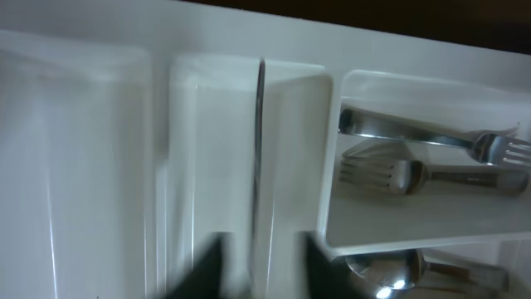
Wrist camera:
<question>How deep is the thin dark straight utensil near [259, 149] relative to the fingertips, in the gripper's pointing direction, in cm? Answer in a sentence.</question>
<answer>The axial distance from the jaws to the thin dark straight utensil near [259, 149] is 9.2 cm.</answer>
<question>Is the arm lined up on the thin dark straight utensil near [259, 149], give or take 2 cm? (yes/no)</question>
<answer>Yes.</answer>
